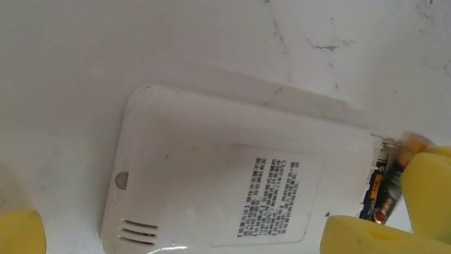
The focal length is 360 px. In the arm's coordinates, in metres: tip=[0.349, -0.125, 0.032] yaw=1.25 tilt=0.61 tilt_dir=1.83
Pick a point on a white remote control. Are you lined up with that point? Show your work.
White remote control: pixel (228, 195)
Where the gripper would land if lowered straight down: (175, 224)
Offset right in the picture ≈ 0.016 m
Offset up in the picture ≈ 0.005 m
Picture right, in the arm's axes = (cos(yaw), sin(yaw)) = (cos(1.25), sin(1.25)) = (0.315, 0.949)
Picture up, in the arm's axes = (-sin(yaw), cos(yaw)) = (-0.949, 0.315)
Move = offset right · picture right + offset up · picture up = 0.016 · (0.315, 0.949) + 0.005 · (-0.949, 0.315) = (0.000, 0.017) m
Goal = tip + move = (0.349, -0.125) + (0.000, 0.017) = (0.349, -0.108) m
Distance to move = √(0.000² + 0.017²) = 0.017 m
Lined up (within 0.02 m)? 0.017 < 0.02, so yes
